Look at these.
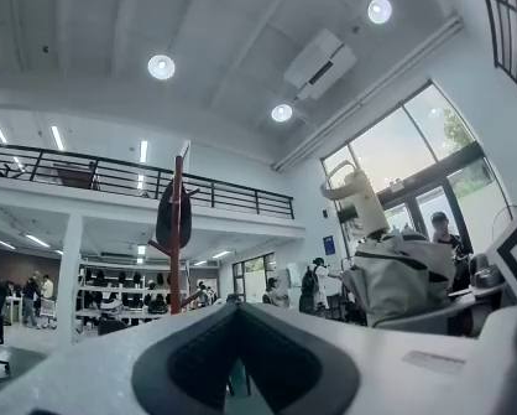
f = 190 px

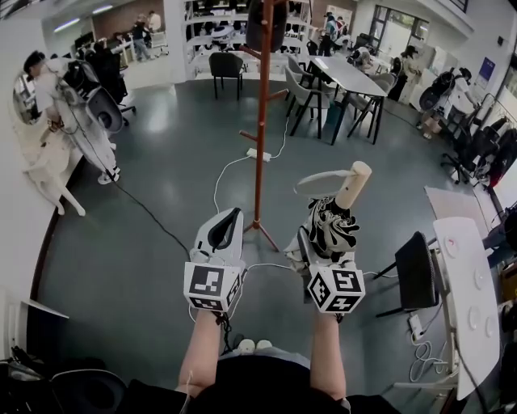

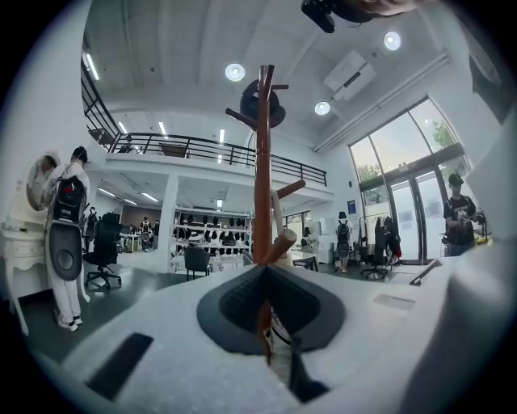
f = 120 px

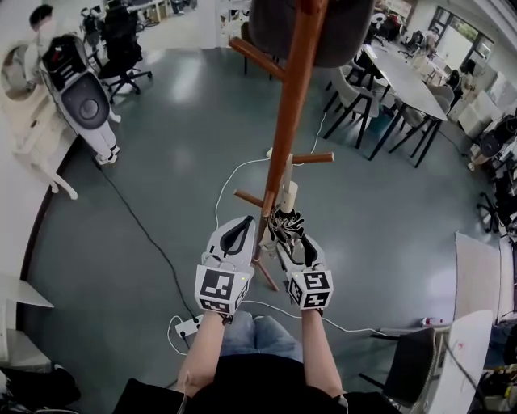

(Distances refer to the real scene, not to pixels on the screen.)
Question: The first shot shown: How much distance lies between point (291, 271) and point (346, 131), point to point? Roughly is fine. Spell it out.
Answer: Thirteen feet

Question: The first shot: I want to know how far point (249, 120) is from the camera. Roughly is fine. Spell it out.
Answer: Seventeen feet

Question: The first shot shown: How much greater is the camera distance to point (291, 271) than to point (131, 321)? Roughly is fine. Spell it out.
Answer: Seven feet

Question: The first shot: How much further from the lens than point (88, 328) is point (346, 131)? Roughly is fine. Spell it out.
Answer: Nine feet

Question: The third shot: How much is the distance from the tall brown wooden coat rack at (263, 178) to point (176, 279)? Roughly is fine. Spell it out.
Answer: Ten feet

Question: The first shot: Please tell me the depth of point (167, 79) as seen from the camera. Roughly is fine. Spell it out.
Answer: Twelve feet

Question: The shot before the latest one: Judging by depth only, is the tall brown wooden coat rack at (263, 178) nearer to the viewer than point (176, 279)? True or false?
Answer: True

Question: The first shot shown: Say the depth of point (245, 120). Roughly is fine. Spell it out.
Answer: Seventeen feet

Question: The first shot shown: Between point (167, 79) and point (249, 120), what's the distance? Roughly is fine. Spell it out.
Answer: Eight feet

